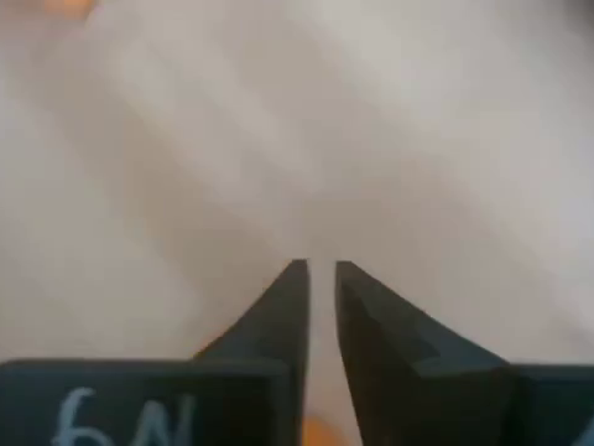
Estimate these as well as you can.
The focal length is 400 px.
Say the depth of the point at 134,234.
about 0.218 meters
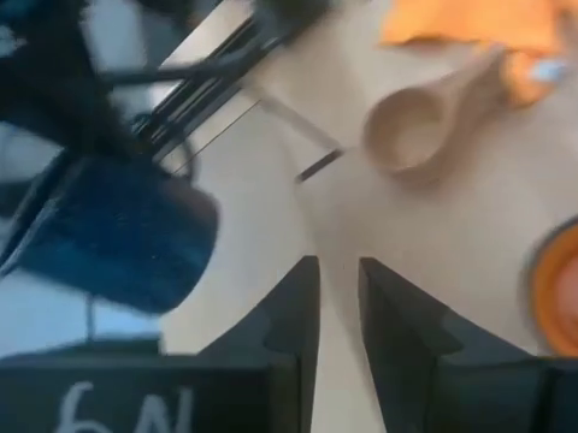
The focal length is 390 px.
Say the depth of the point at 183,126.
about 0.706 meters
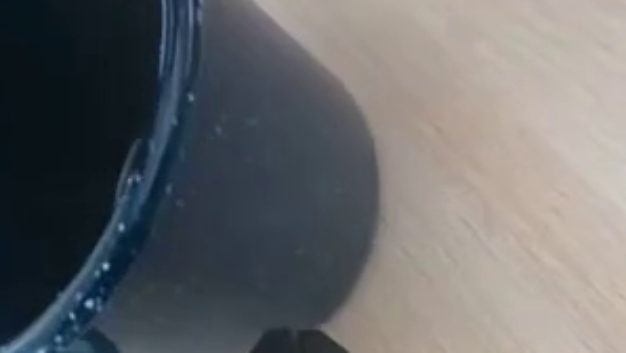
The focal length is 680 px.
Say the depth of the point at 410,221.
about 0.161 meters
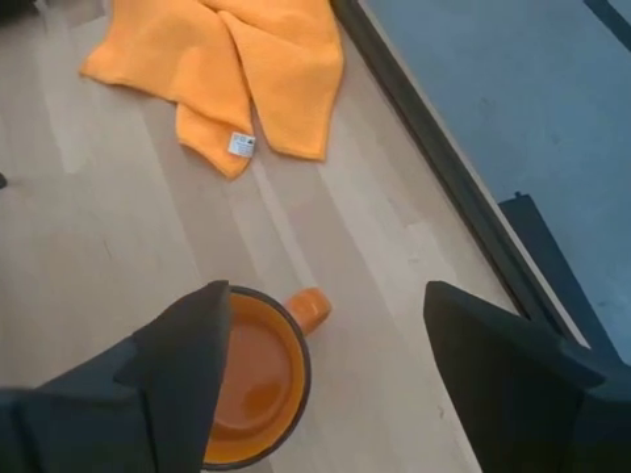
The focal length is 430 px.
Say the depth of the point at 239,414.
about 0.333 meters
